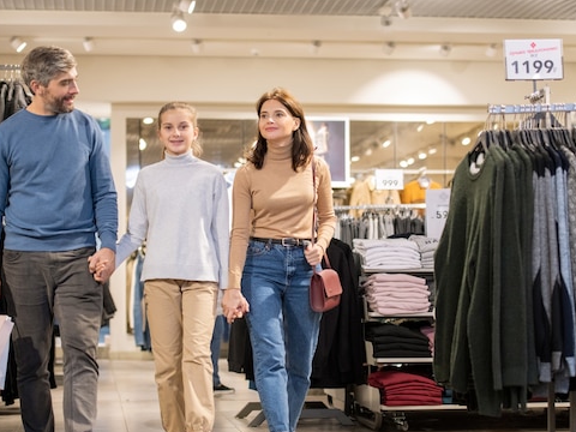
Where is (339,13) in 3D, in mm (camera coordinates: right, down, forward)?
(517, -2049, 10075)

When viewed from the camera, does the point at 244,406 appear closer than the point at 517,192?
No

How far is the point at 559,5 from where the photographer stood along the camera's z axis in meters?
9.81

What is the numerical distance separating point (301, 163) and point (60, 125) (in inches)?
38.3

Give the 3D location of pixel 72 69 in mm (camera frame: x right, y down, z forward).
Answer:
(-836, -570, 3851)

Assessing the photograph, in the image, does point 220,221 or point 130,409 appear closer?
point 220,221

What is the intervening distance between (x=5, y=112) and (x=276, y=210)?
107 inches

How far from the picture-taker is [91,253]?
3823 millimetres

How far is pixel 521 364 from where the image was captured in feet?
10.2

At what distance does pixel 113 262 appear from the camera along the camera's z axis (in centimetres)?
378

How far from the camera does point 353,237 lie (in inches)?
298

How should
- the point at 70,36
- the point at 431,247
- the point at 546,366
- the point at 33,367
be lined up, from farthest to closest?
1. the point at 70,36
2. the point at 431,247
3. the point at 33,367
4. the point at 546,366

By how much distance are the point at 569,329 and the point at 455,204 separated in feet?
2.06

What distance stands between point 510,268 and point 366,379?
2522mm

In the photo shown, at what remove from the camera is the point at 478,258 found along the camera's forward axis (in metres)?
3.26

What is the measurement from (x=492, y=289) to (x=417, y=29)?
7.34 meters

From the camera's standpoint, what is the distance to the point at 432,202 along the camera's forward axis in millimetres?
5316

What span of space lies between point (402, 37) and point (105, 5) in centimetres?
311

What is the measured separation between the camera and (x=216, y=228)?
13.2 ft

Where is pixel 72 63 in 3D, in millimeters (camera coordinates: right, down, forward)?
(-835, -593, 3848)

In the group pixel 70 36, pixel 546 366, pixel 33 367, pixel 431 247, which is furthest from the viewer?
pixel 70 36

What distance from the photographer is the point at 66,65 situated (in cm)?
382

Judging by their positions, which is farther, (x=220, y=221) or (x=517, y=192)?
(x=220, y=221)
